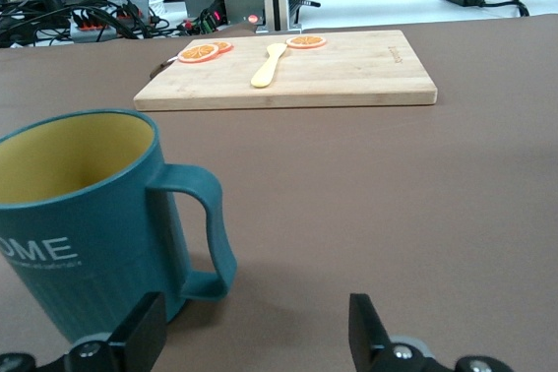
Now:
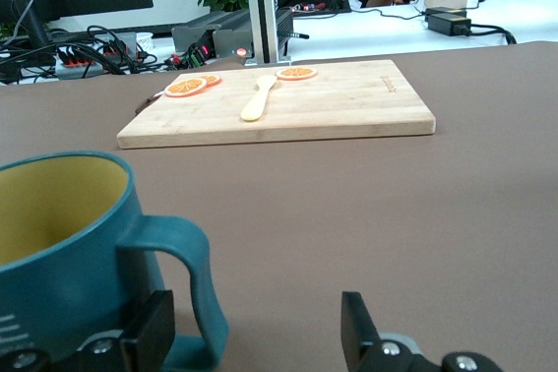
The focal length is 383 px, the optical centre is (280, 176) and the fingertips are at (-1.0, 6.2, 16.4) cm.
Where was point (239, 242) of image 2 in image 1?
[248, 198]
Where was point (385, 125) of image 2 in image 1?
[388, 94]
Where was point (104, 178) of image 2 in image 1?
[132, 133]
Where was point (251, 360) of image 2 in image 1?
[256, 294]
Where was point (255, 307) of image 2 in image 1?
[261, 252]
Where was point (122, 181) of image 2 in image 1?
[148, 135]
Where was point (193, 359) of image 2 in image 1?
[206, 289]
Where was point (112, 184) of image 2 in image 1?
[139, 138]
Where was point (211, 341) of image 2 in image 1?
[222, 273]
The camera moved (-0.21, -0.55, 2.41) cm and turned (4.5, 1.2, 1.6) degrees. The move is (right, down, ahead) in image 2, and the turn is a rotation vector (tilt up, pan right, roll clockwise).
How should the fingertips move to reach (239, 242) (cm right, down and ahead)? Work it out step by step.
Match in image 1: (248, 198)
Lens distortion: small
Without the rotation = (248, 198) rotated by (-4.5, -1.2, -1.6) degrees = (241, 229)
Disparity in y = 229 - 242 = -13 px
Pixels from centre = 229 - 176 = 53 px
Depth = (focal length × move down - pixels from centre × move ahead) / disparity = (383 × (-0.55) - 53 × 2.41) / (-13) = (-210.65 - 127.73) / (-13) = -338.38 / (-13) = 26.0 cm
Right of the camera = (x - centre x) × depth / focal length = (239 - 280) × 26.0 / 383 = -2.8 cm
Down from the camera = (y - centre y) × depth / focal length = (242 - 176) × 26.0 / 383 = 4.5 cm
Offset = (right, down, depth) - fingertips = (-2.8, 4.5, 26.0) - (-1.0, 6.2, 16.4) = (-1.8, -1.7, 9.6) cm
Between the fingers? no
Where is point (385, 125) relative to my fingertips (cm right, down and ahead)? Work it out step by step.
Match in image 1: (388, 94)
Lens distortion: small
Without the rotation = (388, 94) rotated by (-4.5, -1.2, -1.6) degrees = (376, 123)
Disparity in x = 376 - 385 = -9 px, too small to triangulate
Depth by eye ≈ 37.7 cm
Right of the camera = (x - centre x) × depth / focal length = (385 - 280) × 37.7 / 383 = 10.3 cm
Down from the camera = (y - centre y) × depth / focal length = (125 - 176) × 37.7 / 383 = -5.0 cm
Offset = (right, down, depth) - fingertips = (10.3, -5.0, 37.7) - (-1.0, 6.2, 16.4) = (11.3, -11.2, 21.3) cm
Between the fingers? no
